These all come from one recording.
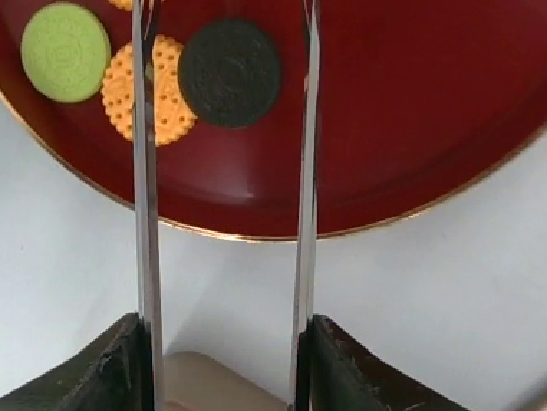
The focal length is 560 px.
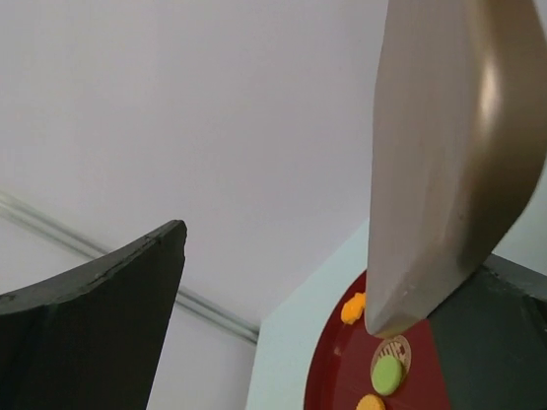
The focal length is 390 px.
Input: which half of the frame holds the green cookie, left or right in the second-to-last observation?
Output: Left.
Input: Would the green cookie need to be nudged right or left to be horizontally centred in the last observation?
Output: Left.
